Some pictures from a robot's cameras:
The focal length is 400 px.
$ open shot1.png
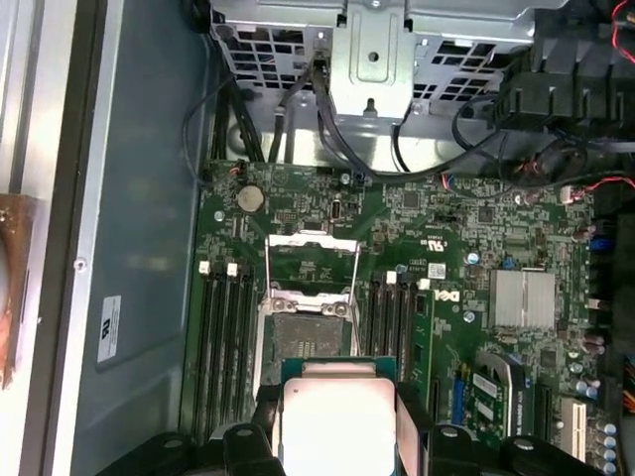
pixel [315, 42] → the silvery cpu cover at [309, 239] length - 124 mm
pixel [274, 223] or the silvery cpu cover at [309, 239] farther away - pixel [274, 223]
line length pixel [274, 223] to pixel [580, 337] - 247 mm
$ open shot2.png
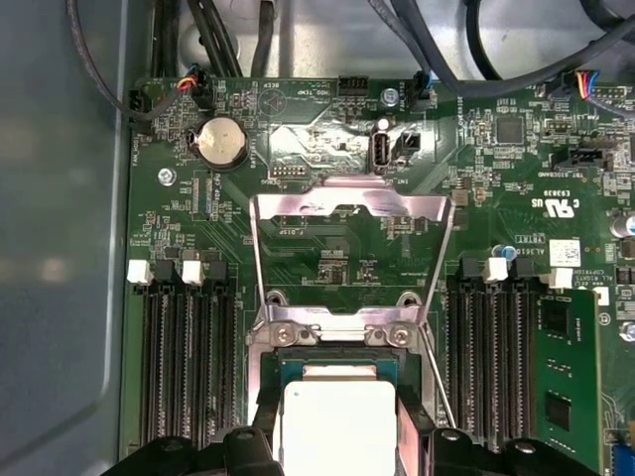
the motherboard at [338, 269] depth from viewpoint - 164 mm
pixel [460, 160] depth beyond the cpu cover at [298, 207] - 48 mm
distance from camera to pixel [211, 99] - 166 mm
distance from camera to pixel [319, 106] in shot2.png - 169 mm
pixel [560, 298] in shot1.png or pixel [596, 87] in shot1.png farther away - pixel [560, 298] in shot1.png
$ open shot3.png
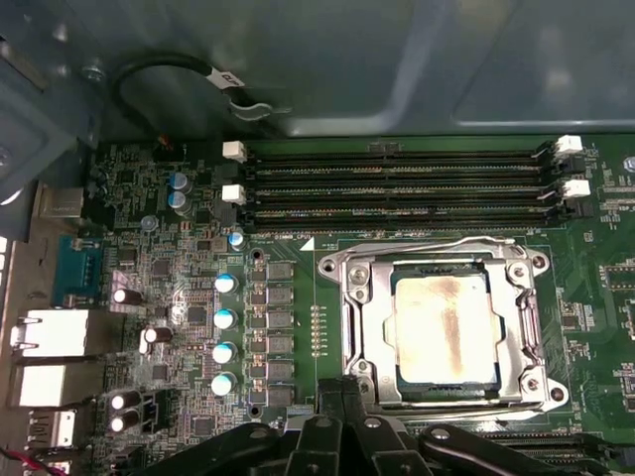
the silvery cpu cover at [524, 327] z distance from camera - 164 mm
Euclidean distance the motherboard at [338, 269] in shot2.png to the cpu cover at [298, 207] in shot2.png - 51 mm
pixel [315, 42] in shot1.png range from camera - 246 mm
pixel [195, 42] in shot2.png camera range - 186 mm
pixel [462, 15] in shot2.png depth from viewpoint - 185 mm
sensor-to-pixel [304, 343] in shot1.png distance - 292 mm
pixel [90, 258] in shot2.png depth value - 143 mm
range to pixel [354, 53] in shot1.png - 228 mm
